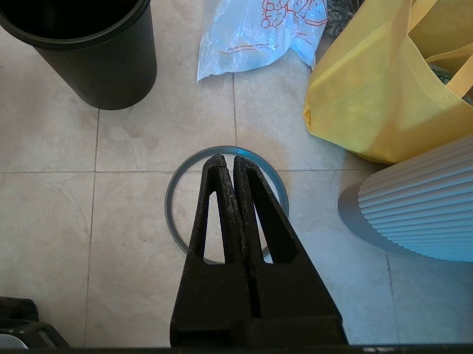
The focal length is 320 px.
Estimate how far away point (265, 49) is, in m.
0.685
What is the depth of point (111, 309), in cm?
61.5
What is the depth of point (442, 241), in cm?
44.4
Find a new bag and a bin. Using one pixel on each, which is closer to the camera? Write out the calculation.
New bag: pixel (260, 34), depth ≈ 66.6 cm
Bin: pixel (107, 64), depth ≈ 51.7 cm
Compare the depths: 51.7 < 66.6
Closer to the camera: bin
